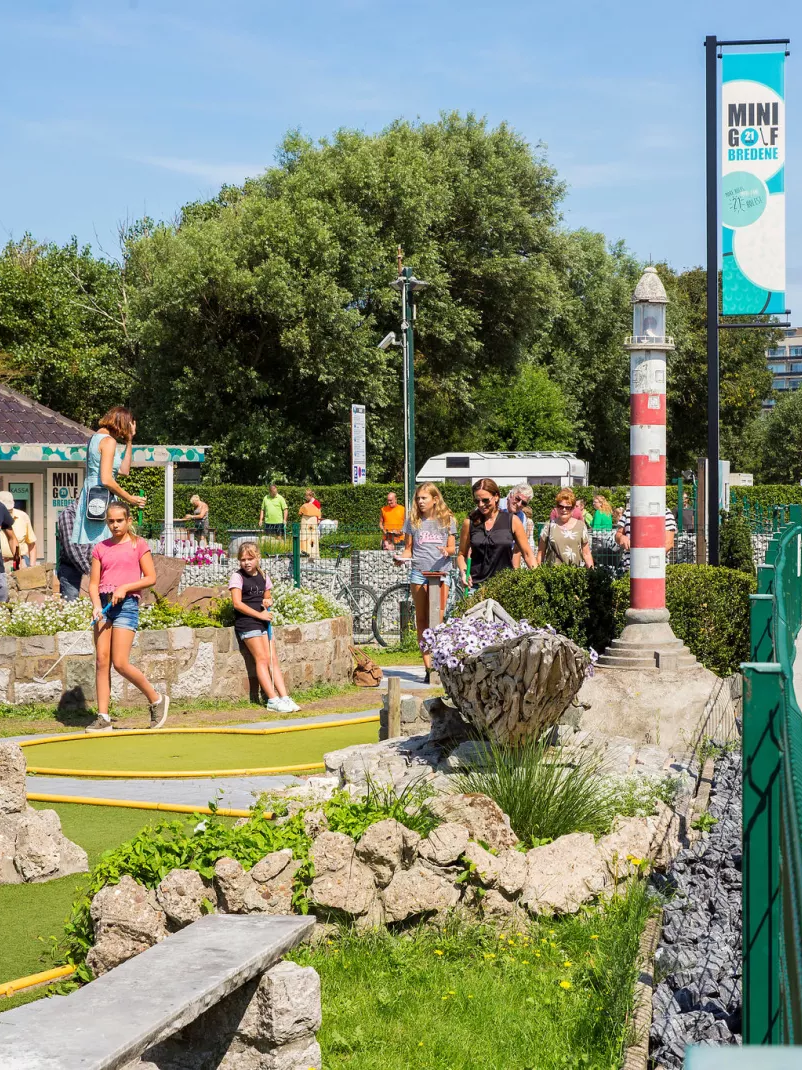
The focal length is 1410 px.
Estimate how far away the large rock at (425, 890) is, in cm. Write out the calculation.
Edge pixels: (383, 908), (459, 890)
Physical span ≈ 30.5 cm
Span in pixels = √((459 - 383)² + (908 - 890)²) = 78 px
Depth = focal length × physical span / span in pixels = 1410 × 30.5 / 78 = 551.3 cm
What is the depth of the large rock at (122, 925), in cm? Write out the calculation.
Edge pixels: (86, 963), (165, 919)
Physical span ≈ 31.7 cm
Span in pixels = √((165 - 86)² + (963 - 919)²) = 90 px
Depth = focal length × physical span / span in pixels = 1410 × 31.7 / 90 = 496.6 cm
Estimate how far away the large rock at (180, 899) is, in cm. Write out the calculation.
Edge pixels: (170, 871), (195, 920)
Physical span ≈ 20.0 cm
Span in pixels = √((195 - 170)² + (920 - 871)²) = 55 px
Depth = focal length × physical span / span in pixels = 1410 × 20.0 / 55 = 512.7 cm
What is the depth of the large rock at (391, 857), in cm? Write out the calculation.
Edge pixels: (374, 877), (419, 837)
Physical span ≈ 23.5 cm
Span in pixels = √((419 - 374)² + (877 - 837)²) = 60 px
Depth = focal length × physical span / span in pixels = 1410 × 23.5 / 60 = 552.2 cm
